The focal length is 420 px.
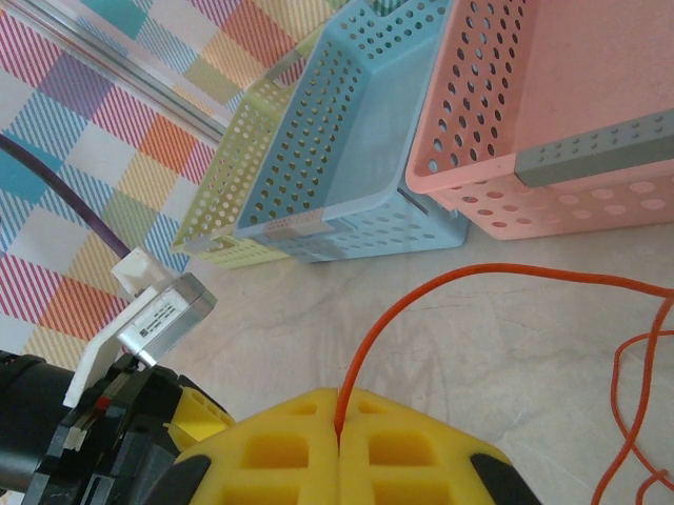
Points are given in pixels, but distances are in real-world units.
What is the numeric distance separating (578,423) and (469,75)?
0.698ft

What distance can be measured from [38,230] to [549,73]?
0.750m

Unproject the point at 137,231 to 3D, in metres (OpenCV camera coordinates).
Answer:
(-0.363, -0.041, 0.769)

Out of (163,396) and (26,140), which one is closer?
(163,396)

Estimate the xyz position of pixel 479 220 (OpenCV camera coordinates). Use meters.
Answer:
(0.086, -0.019, 0.239)

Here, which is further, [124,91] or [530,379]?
[124,91]

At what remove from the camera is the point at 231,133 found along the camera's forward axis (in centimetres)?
62.8

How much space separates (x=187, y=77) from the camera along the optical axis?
0.737 meters

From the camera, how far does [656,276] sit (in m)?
0.190

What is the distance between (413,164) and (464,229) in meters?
0.078

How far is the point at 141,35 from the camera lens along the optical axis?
0.674 meters

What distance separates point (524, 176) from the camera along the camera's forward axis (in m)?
0.171

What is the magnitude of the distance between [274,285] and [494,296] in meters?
0.270

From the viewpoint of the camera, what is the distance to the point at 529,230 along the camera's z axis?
23.8 cm

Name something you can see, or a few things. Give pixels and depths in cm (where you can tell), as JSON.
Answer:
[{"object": "pink basket", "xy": [548, 95], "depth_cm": 28.6}, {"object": "pale tag", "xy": [293, 225], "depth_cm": 30.1}, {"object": "orange cable", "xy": [442, 282]}, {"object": "grey strip", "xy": [590, 147], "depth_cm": 15.0}]

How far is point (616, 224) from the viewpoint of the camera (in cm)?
20.6

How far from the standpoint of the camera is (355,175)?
1.422ft

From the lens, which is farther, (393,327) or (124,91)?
(124,91)
